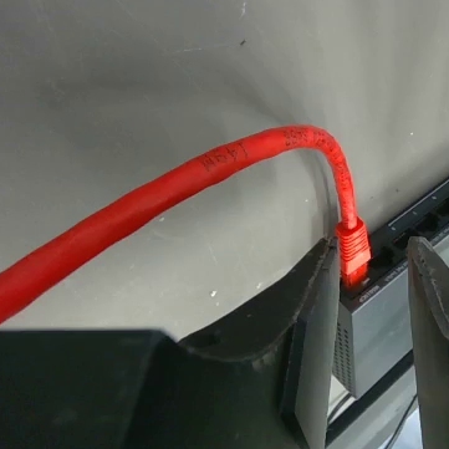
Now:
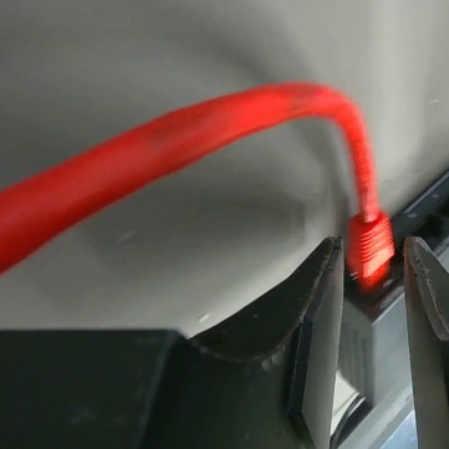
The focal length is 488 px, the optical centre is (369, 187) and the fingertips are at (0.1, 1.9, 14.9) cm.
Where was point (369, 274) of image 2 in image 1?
[350, 273]
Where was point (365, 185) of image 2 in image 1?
[346, 198]
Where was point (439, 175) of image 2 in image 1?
[420, 196]
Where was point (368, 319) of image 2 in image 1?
[349, 313]
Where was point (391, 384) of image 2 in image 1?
[372, 380]
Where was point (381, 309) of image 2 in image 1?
[359, 303]
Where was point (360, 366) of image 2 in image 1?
[344, 362]
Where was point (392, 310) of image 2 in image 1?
[368, 305]
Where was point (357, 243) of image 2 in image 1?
[339, 246]
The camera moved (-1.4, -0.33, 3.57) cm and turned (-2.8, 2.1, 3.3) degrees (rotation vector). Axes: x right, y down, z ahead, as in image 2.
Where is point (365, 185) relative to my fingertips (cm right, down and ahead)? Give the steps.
In image 1: (346, 198)
Lens distortion: small
Corrected for the turn = (346, 198) rotated by (2.8, -2.1, -3.3) degrees = (328, 176)
Shift in x = 328 − 365 = -37 px
Pixels from centre = 328 − 369 = -41 px
Depth = (focal length × move right − pixels from centre × move ahead) / shift = (488 × (-1.4) − (-41) × 3.57) / (-37) = (-683.2 − (-146.37)) / (-37) = -536.83 / (-37) = 14.5 cm
Right of the camera = (x − centre x) × depth / focal length = (365 − 369) × 14.5 / 488 = -0.1 cm
Down from the camera = (y − centre y) × depth / focal length = (185 − 187) × 14.5 / 488 = -0.1 cm
From the fingertips = (right, down, depth) − fingertips = (-0.1, -0.1, 14.5) − (0.1, 1.9, 14.9) = (-0.2, -2.0, -0.4) cm
Between the fingers? maybe
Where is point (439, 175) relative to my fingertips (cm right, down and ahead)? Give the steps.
In image 1: (420, 196)
Lens distortion: small
Corrected for the turn = (420, 196) rotated by (2.8, -2.1, -3.3) degrees = (402, 170)
Shift in x = 402 − 439 = -37 px
Pixels from centre = 402 − 369 = 33 px
Depth = (focal length × move right − pixels from centre × move ahead) / shift = (488 × (-1.4) − 33 × 3.57) / (-37) = (-683.2 − 117.81) / (-37) = -801.01 / (-37) = 21.6 cm
Right of the camera = (x − centre x) × depth / focal length = (439 − 369) × 21.6 / 488 = 3.1 cm
Down from the camera = (y − centre y) × depth / focal length = (175 − 187) × 21.6 / 488 = -0.5 cm
From the fingertips = (right, down, depth) − fingertips = (3.1, -0.5, 21.6) − (0.1, 1.9, 14.9) = (3.0, -2.4, 6.7) cm
Between the fingers? no
